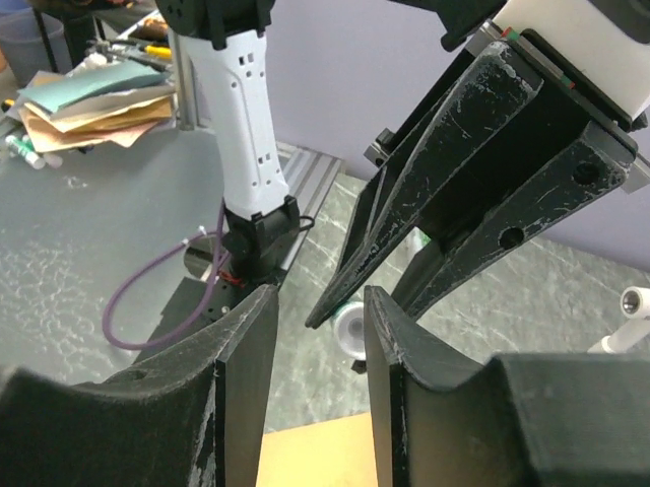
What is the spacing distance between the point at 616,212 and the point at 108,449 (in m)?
0.85

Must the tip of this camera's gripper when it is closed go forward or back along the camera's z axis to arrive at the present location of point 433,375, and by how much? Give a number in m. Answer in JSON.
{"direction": "back", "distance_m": 0.081}

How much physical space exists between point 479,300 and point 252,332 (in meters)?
0.61

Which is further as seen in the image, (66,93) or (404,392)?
(66,93)

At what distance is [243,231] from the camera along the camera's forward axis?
52.5cm

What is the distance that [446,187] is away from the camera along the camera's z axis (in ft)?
0.56

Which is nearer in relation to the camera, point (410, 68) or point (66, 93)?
point (410, 68)

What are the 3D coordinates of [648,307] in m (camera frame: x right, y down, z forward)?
(0.372, 0.074, 0.491)

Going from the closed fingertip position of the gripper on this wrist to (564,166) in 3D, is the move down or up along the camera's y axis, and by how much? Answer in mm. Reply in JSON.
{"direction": "up", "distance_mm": 43}

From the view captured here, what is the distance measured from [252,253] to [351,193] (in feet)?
0.97

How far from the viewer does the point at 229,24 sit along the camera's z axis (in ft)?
1.26

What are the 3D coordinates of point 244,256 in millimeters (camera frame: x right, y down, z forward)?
(-100, 16, 552)

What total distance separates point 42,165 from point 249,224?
44.2 cm

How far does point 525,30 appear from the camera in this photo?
0.14m

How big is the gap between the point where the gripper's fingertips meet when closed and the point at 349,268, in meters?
0.03

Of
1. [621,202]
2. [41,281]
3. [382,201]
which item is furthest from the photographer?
[621,202]

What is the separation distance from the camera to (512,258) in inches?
28.75

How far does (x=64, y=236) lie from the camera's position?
64.0 centimetres

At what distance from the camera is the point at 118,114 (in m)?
0.72

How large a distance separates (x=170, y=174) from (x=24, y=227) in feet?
0.73

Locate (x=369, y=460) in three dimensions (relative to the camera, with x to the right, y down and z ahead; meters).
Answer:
(0.050, 0.245, 0.496)

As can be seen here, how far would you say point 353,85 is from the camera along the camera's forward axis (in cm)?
71.5

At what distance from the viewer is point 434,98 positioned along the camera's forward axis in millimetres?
180

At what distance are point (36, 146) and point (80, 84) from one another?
0.445 feet

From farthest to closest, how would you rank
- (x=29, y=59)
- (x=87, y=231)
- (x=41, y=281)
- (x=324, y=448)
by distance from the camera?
(x=29, y=59) > (x=87, y=231) > (x=41, y=281) > (x=324, y=448)

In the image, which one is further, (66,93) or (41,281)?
(66,93)

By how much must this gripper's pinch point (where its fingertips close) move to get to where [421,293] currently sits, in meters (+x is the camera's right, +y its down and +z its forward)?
(0.038, 0.001, 0.018)
